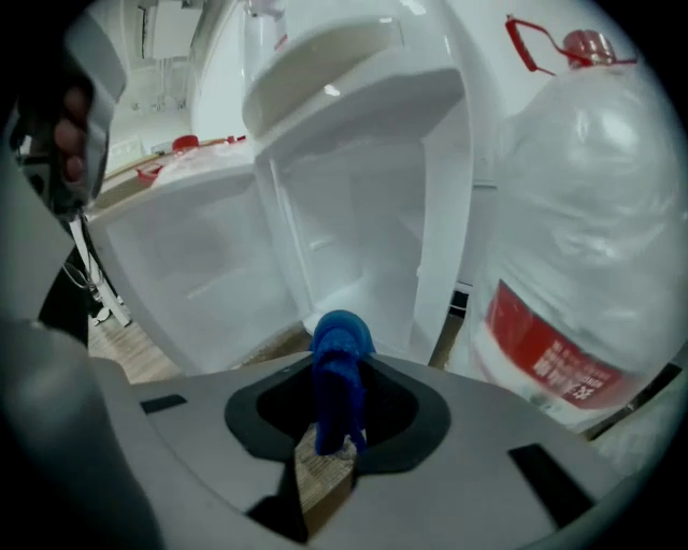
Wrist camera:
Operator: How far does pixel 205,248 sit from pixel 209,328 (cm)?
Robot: Pixel 209,328 and pixel 205,248 are 14.0 cm apart.
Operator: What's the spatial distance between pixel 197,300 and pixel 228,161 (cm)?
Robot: Taking depth into account, pixel 197,300 and pixel 228,161 are 26.2 cm apart.
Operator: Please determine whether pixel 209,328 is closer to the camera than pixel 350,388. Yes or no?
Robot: no
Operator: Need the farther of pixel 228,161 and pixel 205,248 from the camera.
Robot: Between pixel 228,161 and pixel 205,248, the object deeper in the scene is pixel 228,161.
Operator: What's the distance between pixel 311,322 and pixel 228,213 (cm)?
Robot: The 3D distance between pixel 311,322 and pixel 228,213 comes to 30.6 cm.
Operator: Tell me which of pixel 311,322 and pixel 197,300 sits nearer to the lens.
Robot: Of pixel 311,322 and pixel 197,300, nearest the camera position is pixel 197,300.
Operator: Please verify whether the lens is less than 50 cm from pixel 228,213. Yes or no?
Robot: yes
